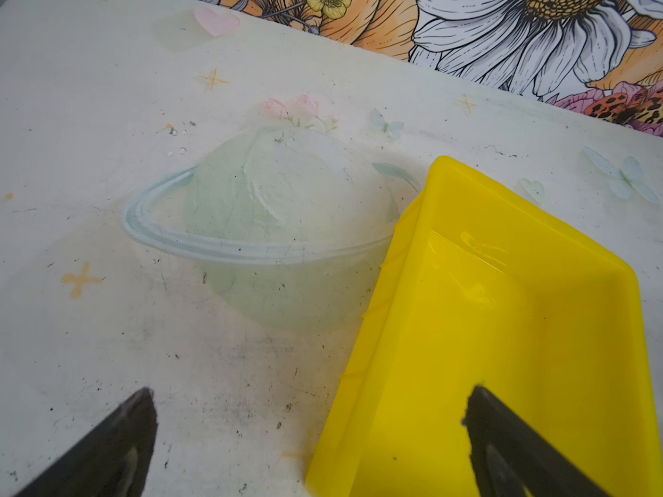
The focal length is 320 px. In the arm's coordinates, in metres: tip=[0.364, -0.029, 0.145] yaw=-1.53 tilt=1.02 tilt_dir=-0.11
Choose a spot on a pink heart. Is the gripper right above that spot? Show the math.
Pink heart: at (217, 20)
Where the gripper would land: (263, 425)
Gap right in the picture ~ -0.086 m
Gap up in the picture ~ 0.397 m
Picture right, in the arm's axes = (cos(yaw), sin(yaw)) = (cos(-1.53), sin(-1.53)) = (0.041, -0.999)
Picture up, in the arm's axes = (-sin(yaw), cos(yaw)) = (0.999, 0.041)
Move = gap right * picture right + gap up * picture up = -0.086 * (0.041, -0.999) + 0.397 * (0.999, 0.041) = (0.393, 0.102) m
Target = tip + move = (0.364, -0.029) + (0.393, 0.102) = (0.757, 0.073) m
Length of the move = sqrt(0.393**2 + 0.102**2) = 0.406 m
Lined up (within 0.02 m)? 0.406 >= 0.02, so no
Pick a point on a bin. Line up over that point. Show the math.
Bin: at (411, 297)
Where the gripper would land: (263, 425)
Gap right in the picture ~ 0.079 m
Gap up in the picture ~ 0.062 m
Picture right, in the arm's axes = (cos(yaw), sin(yaw)) = (cos(-1.53), sin(-1.53)) = (0.041, -0.999)
Picture up, in the arm's axes = (-sin(yaw), cos(yaw)) = (0.999, 0.041)
Move = gap right * picture right + gap up * picture up = 0.079 * (0.041, -0.999) + 0.062 * (0.999, 0.041) = (0.065, -0.076) m
Target = tip + move = (0.364, -0.029) + (0.065, -0.076) = (0.429, -0.105) m
Length of the move = sqrt(0.065**2 + (-0.076)**2) = 0.100 m
Already lined up (within 0.02 m)? 0.100 >= 0.02, so no
